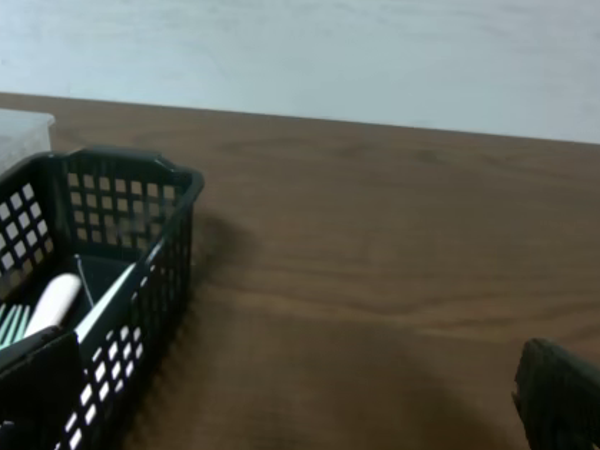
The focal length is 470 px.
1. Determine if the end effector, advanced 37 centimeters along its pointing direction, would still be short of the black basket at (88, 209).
No.
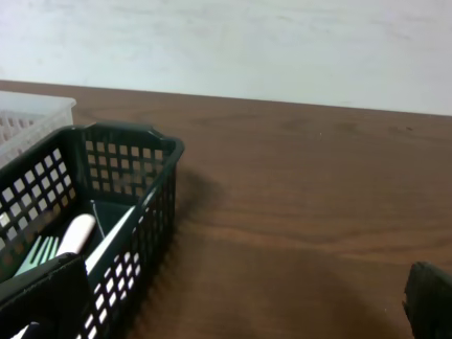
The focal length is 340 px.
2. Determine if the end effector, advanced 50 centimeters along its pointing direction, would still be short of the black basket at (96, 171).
No.
